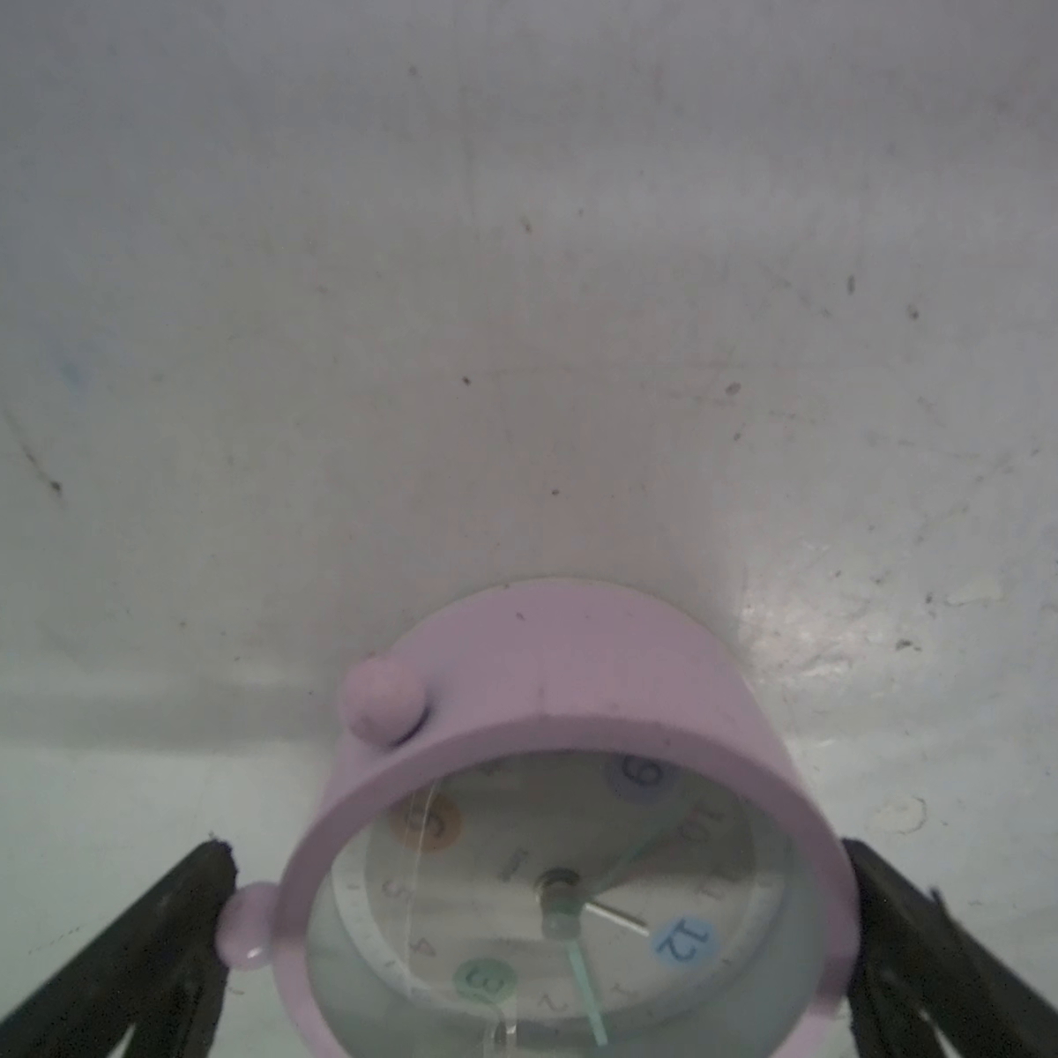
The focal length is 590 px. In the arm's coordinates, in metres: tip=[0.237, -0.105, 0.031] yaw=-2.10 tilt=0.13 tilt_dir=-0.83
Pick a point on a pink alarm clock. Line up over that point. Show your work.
Pink alarm clock: pixel (556, 698)
Going straight down, the gripper lands at: (516, 867)
Offset right in the picture ≈ 0.005 m
Offset up in the picture ≈ 0.038 m
Picture right, in the arm's axes = (cos(yaw), sin(yaw)) = (cos(-2.10), sin(-2.10)) = (-0.505, -0.863)
Picture up, in the arm's axes = (-sin(yaw), cos(yaw)) = (0.863, -0.505)
Move = offset right · picture right + offset up · picture up = 0.005 · (-0.505, -0.863) + 0.038 · (0.863, -0.505) = (0.030, -0.024) m
Goal = tip + move = (0.237, -0.105) + (0.030, -0.024) = (0.267, -0.129) m
Distance to move = √(0.030² + (-0.024)²) = 0.038 m
Lined up before moving (within 0.02 m)? 0.038 ≥ 0.02, so no
